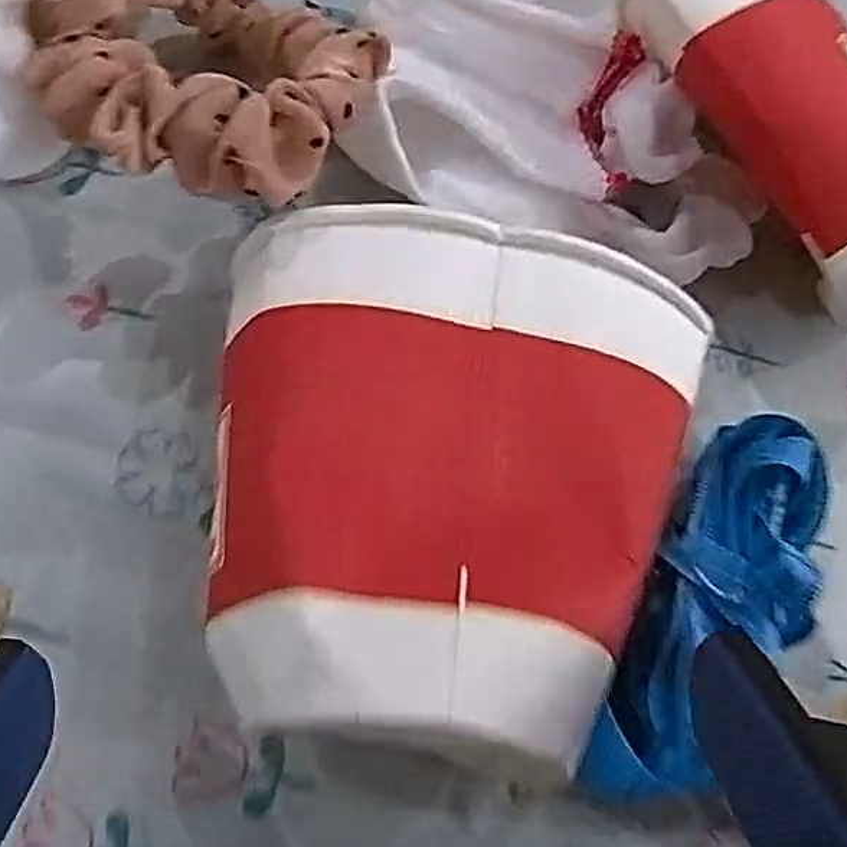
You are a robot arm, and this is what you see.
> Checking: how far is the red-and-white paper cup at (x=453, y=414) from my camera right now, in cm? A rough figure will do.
Close to 13 cm.
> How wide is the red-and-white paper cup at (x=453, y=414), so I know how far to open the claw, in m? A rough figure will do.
0.07 m wide.
